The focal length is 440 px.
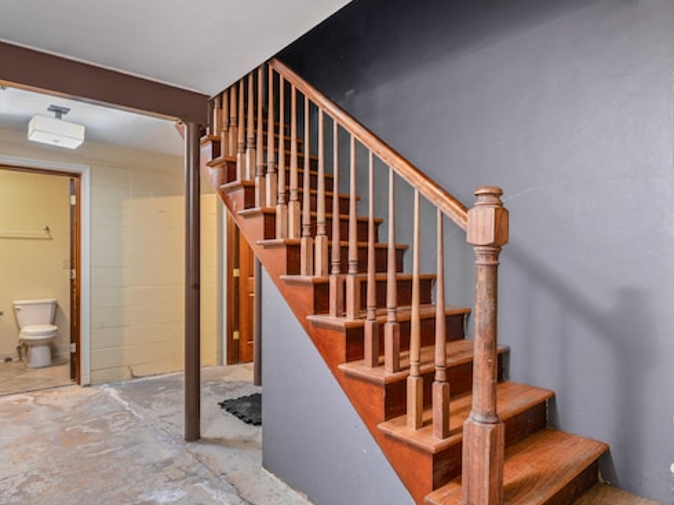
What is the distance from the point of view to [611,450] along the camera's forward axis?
167cm

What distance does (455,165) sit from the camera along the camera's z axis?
2.37 m

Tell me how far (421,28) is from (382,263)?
4.67 ft

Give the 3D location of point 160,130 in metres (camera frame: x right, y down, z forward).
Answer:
(-1.47, -1.03, 3.86)

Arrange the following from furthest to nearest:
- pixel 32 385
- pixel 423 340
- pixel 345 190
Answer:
pixel 32 385
pixel 345 190
pixel 423 340

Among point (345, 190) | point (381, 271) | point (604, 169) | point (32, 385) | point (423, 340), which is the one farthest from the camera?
point (32, 385)

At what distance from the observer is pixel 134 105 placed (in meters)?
2.72

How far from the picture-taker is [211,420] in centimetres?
323

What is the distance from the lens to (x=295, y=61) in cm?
373

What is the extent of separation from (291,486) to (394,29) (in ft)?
8.92

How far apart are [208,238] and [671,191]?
14.1 feet

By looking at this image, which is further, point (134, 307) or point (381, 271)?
point (134, 307)

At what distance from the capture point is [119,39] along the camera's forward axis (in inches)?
88.8

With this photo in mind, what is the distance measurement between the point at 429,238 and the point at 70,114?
2.90 m

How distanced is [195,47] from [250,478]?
2.27m

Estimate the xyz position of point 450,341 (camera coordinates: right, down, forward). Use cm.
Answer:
(58, 46, 220)

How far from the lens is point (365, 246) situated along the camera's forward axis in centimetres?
246

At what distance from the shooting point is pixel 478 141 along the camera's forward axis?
88.8 inches

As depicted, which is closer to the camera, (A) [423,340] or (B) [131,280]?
(A) [423,340]

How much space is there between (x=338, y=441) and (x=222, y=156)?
184 cm

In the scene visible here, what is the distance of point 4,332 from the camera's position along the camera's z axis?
524 centimetres

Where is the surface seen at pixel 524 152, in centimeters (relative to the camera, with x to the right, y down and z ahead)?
(90, -48, 204)

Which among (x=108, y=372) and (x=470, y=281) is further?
(x=108, y=372)
